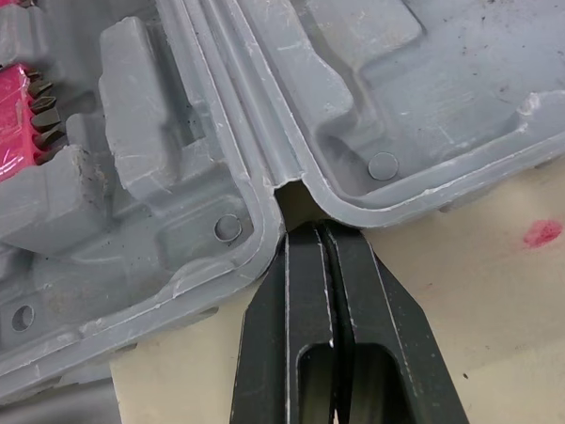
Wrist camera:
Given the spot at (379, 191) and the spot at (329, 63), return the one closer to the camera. the spot at (379, 191)
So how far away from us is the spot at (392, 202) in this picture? 7.5 cm
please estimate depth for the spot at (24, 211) 10.1 cm
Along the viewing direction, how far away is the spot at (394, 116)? 9.6 cm
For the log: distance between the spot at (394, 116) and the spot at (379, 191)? 3.0 cm
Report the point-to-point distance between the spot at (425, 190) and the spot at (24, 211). 10.3 cm
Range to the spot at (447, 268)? 9.0 cm
